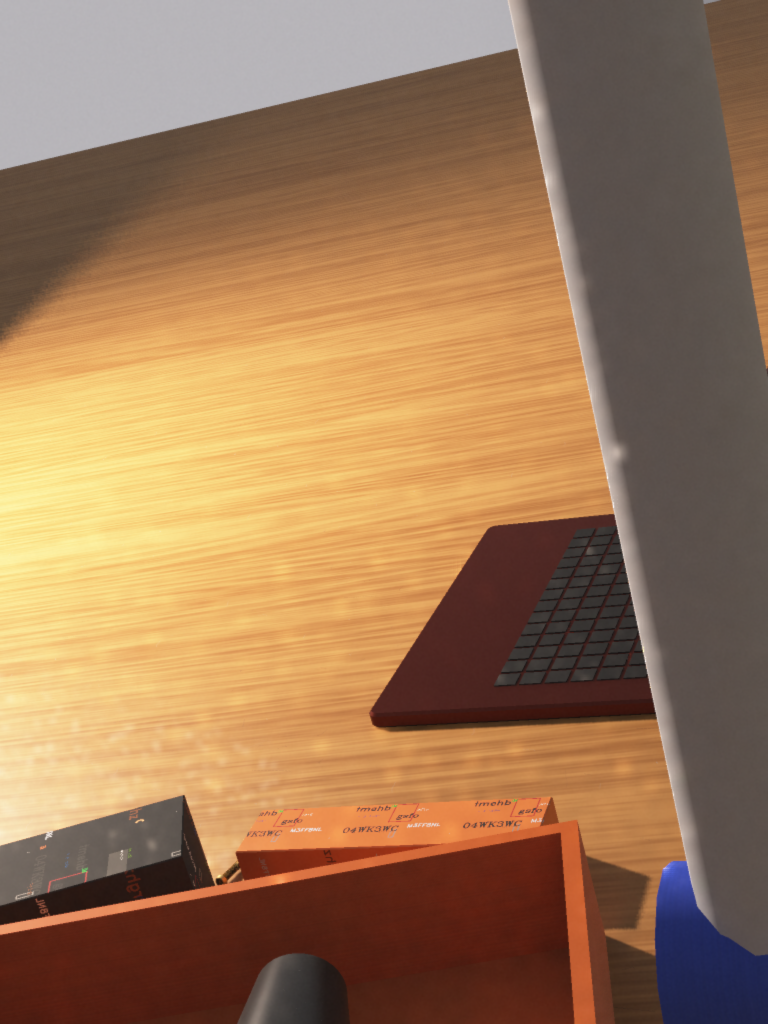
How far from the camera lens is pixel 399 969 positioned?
0.902 metres

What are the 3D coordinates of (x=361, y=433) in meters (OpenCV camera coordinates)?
(-0.025, -0.088, 1.836)

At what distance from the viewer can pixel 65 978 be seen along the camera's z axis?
0.918 meters

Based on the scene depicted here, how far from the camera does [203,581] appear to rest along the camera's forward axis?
5.046 feet

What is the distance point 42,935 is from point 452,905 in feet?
0.747

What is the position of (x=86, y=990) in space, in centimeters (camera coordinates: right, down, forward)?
(-16.7, 26.8, 92.0)

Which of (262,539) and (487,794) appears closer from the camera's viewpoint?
(487,794)

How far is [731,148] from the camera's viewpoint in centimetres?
278.1

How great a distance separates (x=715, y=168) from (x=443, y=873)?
1.700 feet

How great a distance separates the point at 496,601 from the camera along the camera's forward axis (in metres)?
1.304

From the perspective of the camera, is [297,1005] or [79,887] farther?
[79,887]

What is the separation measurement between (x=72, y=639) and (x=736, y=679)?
107.1cm

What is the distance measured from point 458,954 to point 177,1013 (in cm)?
16.4

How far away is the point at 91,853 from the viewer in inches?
38.62

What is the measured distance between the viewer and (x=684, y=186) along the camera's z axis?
17.52 inches

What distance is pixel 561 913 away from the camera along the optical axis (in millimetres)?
882

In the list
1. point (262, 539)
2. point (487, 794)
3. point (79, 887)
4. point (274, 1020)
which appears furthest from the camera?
point (262, 539)

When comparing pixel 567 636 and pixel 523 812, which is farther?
pixel 567 636

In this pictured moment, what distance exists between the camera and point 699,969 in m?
0.530

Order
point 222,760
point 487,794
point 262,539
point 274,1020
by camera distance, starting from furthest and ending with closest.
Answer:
point 262,539, point 222,760, point 487,794, point 274,1020

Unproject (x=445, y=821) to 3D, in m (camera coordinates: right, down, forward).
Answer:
(0.036, 0.183, 0.974)

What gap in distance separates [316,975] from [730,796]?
0.383m

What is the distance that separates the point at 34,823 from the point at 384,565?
41.7 cm
